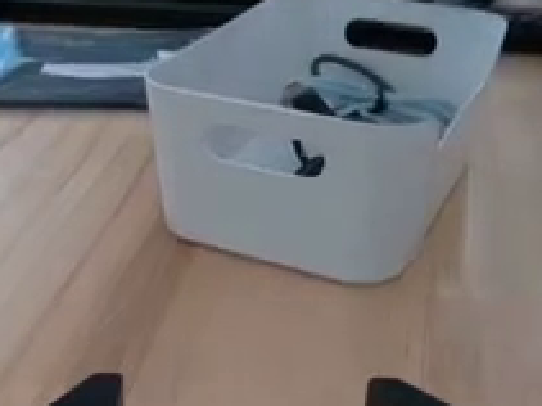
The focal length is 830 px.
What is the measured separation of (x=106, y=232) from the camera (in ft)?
1.39

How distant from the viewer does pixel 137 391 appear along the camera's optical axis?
31.6 centimetres

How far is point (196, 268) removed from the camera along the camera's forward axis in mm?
398

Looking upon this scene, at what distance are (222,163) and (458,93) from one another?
0.19m

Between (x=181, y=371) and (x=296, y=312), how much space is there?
66 millimetres

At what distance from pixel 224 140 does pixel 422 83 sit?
0.19 m

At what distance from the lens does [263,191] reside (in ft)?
1.26

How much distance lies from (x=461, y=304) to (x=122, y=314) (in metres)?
0.15

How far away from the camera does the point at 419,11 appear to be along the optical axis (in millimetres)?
519

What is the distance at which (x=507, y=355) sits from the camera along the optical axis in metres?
0.35

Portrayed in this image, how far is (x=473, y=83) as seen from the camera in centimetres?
51.3

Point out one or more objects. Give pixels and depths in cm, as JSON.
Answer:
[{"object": "tray", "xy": [312, 132], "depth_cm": 36.3}]

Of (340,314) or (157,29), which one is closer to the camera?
(340,314)

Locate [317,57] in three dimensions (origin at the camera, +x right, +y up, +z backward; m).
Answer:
(0.027, 0.090, -0.537)

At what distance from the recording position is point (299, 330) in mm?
358

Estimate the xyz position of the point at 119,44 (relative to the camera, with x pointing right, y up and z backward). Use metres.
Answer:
(-0.128, 0.130, -0.694)

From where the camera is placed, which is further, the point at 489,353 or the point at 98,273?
the point at 98,273

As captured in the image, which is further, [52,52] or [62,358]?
[52,52]
